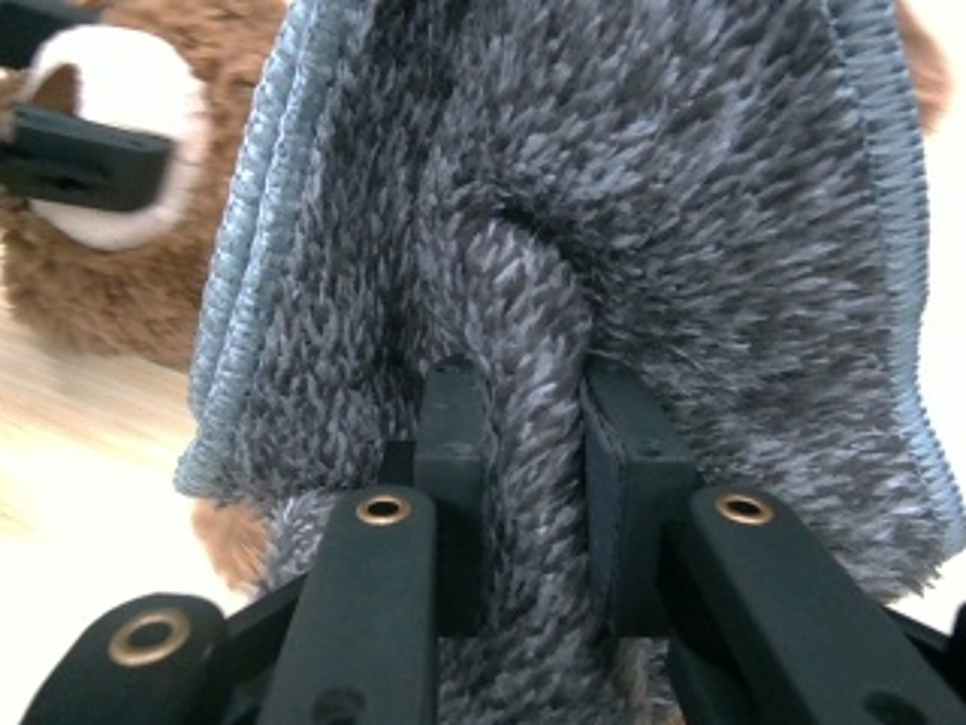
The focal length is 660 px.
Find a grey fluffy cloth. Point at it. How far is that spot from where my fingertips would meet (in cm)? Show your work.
Where the fingertips would meet: pixel (518, 400), depth ~ 11.2 cm
Grey fluffy cloth: pixel (614, 182), depth ~ 8.8 cm
Forward = object depth - fingertip depth = 8.8 - 11.2 = -2.4 cm
Right of the fingertips ~ 1.1 cm
Down from the fingertips ~ -3.0 cm
Straight-line distance = sqrt(forward**2 + right**2 + down**2) = sqrt((-2.4)**2 + 1.1**2 + (-3.0)**2) = 4.0 cm
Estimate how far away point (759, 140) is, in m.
0.081
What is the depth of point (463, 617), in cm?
8.0
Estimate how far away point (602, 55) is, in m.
0.082
